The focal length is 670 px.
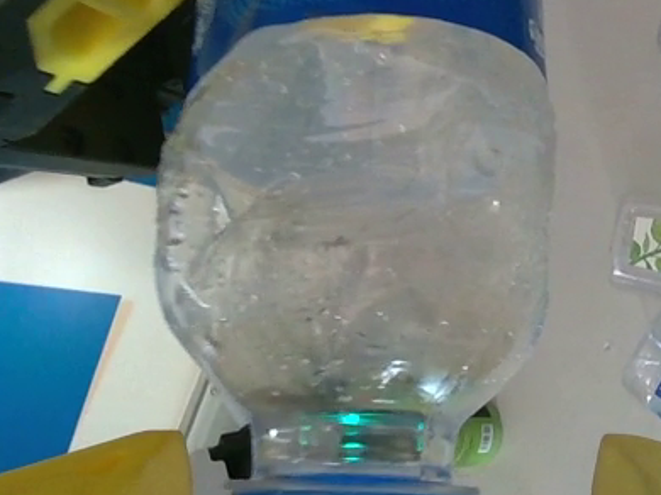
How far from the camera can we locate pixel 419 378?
0.265 feet

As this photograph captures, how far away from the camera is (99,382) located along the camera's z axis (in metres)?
0.742

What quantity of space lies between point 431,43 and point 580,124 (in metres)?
0.408

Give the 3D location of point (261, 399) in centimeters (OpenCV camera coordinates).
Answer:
(-0.8, 1.9, 8.4)

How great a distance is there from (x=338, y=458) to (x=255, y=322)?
0.064 ft

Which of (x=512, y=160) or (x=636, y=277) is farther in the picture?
(x=636, y=277)

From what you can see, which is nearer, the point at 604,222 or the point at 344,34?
the point at 344,34

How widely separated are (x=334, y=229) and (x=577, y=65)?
0.440m

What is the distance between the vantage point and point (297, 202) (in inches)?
3.20

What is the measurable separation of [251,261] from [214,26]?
0.039 m

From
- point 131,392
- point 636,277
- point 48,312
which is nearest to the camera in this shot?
point 636,277

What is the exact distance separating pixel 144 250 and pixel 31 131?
23.66 inches

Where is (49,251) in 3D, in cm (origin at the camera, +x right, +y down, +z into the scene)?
(-26.6, 0.4, 65.4)

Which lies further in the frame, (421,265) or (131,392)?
(131,392)

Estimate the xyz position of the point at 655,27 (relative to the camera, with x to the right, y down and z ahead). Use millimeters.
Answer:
(213, -144, 416)

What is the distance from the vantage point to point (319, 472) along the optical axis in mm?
82

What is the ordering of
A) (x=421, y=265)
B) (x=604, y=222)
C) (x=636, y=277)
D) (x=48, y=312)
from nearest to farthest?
1. (x=421, y=265)
2. (x=636, y=277)
3. (x=604, y=222)
4. (x=48, y=312)

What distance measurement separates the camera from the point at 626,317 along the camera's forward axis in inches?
15.81

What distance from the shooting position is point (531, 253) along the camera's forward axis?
3.26 inches

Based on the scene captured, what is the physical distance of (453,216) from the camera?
7.9cm

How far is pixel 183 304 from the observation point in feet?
0.283

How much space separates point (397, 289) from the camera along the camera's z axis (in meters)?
0.078
